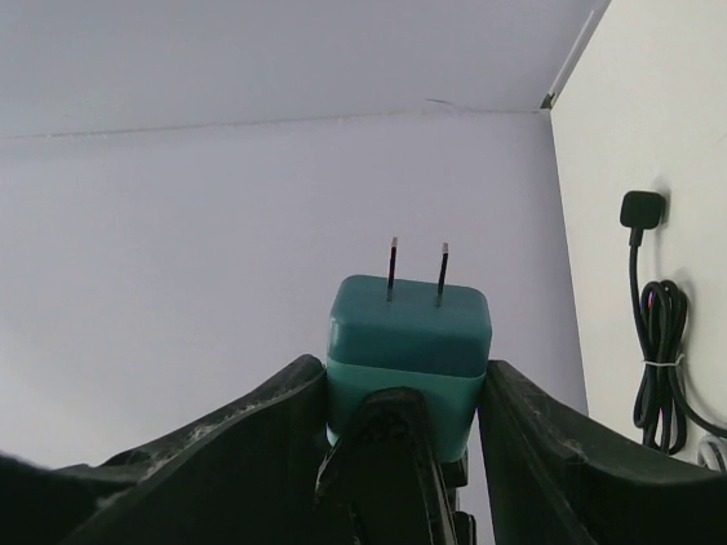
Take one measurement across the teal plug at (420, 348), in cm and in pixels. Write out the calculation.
Real size: about 3.9 cm
Endpoints: (330, 333), (486, 360)
Size in the image = sqrt((486 - 330)^2 + (360 - 333)^2) = 158 px
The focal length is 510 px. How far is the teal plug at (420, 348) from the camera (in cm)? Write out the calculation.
Distance = focal length * real size / size in the image = 510 * 3.9 / 158 = 12.6 cm
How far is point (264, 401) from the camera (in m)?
0.104
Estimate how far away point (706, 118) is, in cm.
40.6
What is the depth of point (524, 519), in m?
0.091
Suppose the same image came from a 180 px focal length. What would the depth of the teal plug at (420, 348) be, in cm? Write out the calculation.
Distance = focal length * real size / size in the image = 180 * 3.9 / 158 = 4.4 cm
